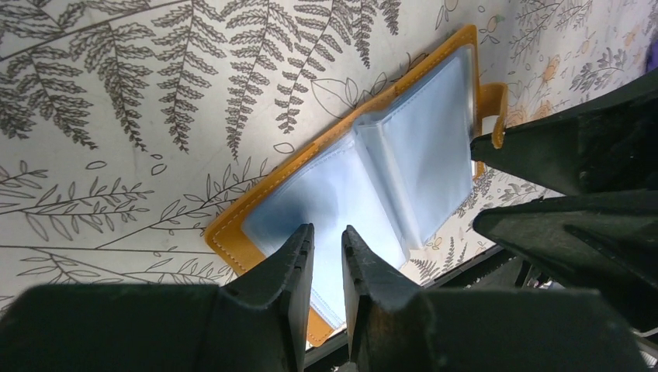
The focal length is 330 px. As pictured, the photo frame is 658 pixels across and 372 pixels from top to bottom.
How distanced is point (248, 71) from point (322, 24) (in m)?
0.03

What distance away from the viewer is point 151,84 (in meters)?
0.10

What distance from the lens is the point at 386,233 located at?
0.18 meters

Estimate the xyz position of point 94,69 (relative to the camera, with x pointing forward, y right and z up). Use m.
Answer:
(0.088, -0.063, 0.032)

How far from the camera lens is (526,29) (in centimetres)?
19.7

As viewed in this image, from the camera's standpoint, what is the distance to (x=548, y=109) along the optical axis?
257mm

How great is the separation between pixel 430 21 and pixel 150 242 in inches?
5.83

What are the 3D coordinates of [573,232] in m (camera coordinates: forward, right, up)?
(0.134, 0.099, -0.018)

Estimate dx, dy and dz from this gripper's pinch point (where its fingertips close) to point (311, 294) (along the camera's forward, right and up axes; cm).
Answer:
(1.5, -0.7, -3.3)

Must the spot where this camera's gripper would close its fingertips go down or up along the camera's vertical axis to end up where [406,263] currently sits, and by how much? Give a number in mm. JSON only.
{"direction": "down", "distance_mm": 31}

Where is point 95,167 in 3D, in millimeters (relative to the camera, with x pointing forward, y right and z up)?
(97, -69, 6)

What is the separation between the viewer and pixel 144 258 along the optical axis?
117 mm

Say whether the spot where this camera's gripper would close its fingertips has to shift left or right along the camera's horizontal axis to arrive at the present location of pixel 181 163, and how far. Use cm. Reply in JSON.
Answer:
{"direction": "left", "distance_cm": 4.8}

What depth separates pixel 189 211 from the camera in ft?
0.39

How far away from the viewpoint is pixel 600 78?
11.52 inches

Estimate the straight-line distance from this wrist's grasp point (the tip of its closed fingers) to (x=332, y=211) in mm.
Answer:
9

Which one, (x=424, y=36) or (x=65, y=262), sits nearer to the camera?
(x=65, y=262)

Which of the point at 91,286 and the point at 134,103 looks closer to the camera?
the point at 91,286

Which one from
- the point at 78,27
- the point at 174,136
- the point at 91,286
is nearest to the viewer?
the point at 91,286

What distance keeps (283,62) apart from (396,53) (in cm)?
5.6

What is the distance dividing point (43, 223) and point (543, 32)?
0.882 feet

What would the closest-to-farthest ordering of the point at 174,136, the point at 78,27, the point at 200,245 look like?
the point at 78,27 < the point at 174,136 < the point at 200,245

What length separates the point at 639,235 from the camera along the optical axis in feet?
0.41

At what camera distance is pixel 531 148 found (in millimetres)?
185

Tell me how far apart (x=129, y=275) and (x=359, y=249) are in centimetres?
8.1

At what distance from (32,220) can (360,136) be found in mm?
115

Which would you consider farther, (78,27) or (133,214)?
(133,214)
